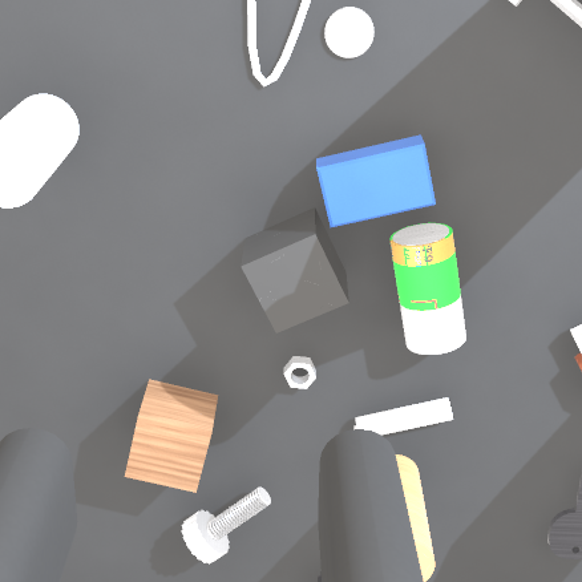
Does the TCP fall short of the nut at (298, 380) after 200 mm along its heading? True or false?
true

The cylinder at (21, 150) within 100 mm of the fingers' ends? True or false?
false

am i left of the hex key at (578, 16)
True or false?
true

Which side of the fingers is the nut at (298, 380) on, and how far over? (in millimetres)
About 20 mm to the right, I think.

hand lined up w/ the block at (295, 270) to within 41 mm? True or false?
false

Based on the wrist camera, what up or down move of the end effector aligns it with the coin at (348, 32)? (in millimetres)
A correction of 28 mm up.

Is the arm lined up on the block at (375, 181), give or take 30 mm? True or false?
false

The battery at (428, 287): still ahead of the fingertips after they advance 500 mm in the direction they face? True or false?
false

